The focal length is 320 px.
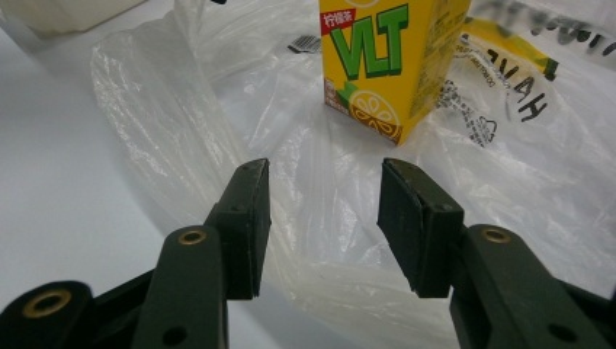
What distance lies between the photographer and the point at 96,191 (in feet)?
0.654

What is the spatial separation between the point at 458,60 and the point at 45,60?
0.354 m

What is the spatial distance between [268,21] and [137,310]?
0.283 meters

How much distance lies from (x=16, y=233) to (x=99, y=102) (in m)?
0.110

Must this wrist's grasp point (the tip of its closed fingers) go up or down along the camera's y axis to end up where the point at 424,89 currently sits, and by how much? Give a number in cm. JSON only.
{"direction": "up", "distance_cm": 5.2}

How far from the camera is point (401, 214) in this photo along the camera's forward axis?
0.086 m

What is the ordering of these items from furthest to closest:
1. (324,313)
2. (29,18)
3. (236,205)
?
(29,18)
(324,313)
(236,205)

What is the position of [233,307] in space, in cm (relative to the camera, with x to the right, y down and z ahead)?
(-3.5, 6.4, 15.0)

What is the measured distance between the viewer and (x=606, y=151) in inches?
6.82

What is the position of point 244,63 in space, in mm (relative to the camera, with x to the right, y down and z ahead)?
(-51, -91, 259)

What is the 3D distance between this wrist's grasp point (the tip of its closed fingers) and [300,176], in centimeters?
7.8

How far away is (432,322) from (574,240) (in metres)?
0.086

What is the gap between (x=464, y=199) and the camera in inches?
6.50

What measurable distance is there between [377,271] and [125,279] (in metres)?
0.129

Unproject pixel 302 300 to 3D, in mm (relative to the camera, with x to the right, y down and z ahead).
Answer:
(-2, 59, 148)

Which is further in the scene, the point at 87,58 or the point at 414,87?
the point at 87,58

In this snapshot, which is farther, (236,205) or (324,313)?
(324,313)

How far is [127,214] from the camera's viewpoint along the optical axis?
187 mm

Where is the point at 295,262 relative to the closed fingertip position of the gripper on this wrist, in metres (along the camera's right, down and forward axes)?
(-0.015, 0.038, 0.047)

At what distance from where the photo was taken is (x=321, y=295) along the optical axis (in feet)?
0.486

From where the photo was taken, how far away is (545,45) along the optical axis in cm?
20.7

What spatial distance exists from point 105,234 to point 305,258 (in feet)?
0.386

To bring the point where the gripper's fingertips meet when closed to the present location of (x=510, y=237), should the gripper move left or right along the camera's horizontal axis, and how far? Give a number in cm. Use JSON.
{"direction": "right", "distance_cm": 3.4}

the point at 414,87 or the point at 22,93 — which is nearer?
the point at 414,87

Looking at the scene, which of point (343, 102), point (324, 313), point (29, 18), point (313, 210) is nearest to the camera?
point (324, 313)

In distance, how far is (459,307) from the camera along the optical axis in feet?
0.228

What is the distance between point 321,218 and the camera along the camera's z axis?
171mm
